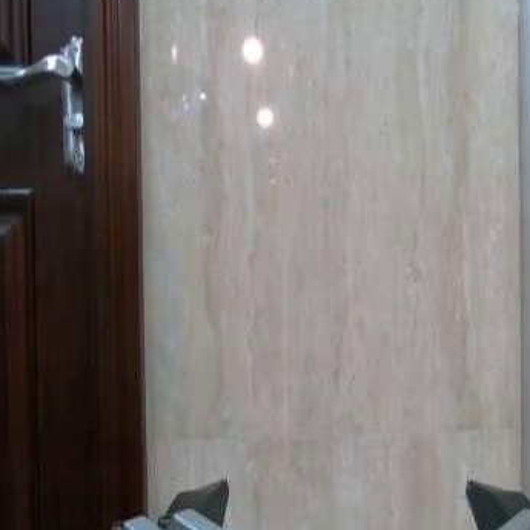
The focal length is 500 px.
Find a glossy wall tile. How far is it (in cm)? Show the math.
Location: (329, 106)
Endpoints: (144, 251), (518, 248)
Span in pixels = sqrt((518 - 144)^2 + (251 - 248)^2) = 374 px
True span: about 49.6 cm
Depth = focal length * true span / span in pixels = 500 * 49.6 / 374 = 66.3 cm
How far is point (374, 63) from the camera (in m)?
0.66
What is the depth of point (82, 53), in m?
0.72
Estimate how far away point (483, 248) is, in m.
0.67
